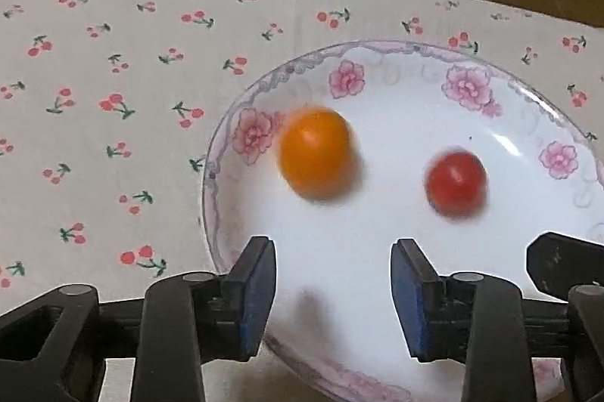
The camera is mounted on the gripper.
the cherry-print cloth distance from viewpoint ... 245 mm
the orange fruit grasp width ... 32 mm
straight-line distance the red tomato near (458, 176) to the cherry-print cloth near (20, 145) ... 208 mm
